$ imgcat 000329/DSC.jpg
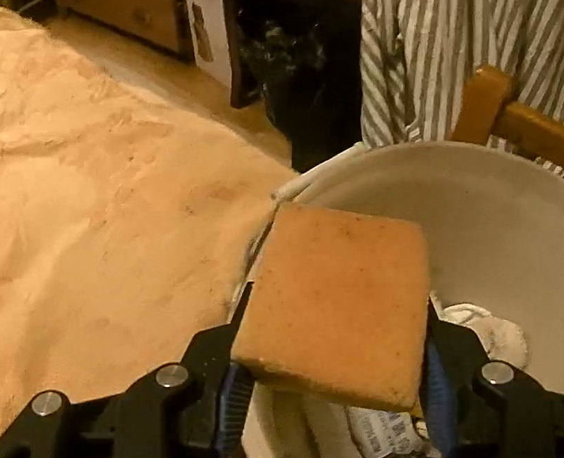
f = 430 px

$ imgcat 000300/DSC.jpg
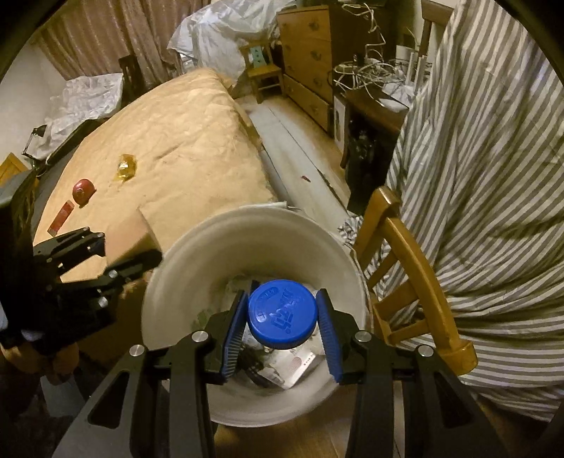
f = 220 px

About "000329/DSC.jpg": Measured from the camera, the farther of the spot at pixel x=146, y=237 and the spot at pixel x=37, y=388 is the spot at pixel x=146, y=237.
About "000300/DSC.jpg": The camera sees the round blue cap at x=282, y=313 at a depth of 100 millimetres.
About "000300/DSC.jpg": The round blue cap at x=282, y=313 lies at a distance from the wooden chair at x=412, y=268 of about 212 millimetres.
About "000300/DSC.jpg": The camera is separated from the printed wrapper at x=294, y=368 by 295 millimetres.
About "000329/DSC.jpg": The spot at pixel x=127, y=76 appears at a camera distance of 1249 millimetres.
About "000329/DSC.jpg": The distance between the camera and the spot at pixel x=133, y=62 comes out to 1292 millimetres.
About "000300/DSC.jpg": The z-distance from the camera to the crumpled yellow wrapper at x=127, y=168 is 429 millimetres.
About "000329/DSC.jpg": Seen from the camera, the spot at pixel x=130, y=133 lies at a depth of 304 millimetres.
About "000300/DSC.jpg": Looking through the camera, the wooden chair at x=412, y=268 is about 235 millimetres away.
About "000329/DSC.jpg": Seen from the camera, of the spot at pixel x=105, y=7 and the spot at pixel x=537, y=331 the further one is the spot at pixel x=105, y=7.
